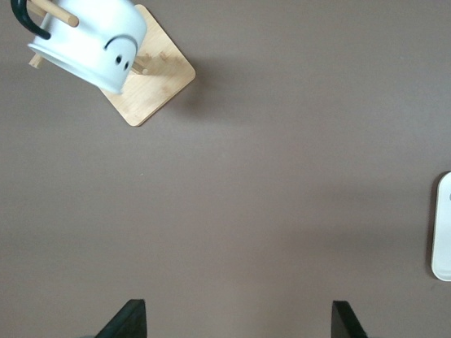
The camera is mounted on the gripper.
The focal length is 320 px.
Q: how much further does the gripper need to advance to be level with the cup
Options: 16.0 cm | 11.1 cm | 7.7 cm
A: 16.0 cm
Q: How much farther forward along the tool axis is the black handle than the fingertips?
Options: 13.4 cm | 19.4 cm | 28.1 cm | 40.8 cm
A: 13.4 cm
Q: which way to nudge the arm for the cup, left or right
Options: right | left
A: left
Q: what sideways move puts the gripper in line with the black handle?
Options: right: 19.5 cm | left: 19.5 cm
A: left: 19.5 cm
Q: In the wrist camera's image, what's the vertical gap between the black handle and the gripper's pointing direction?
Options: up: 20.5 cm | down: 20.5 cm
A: up: 20.5 cm
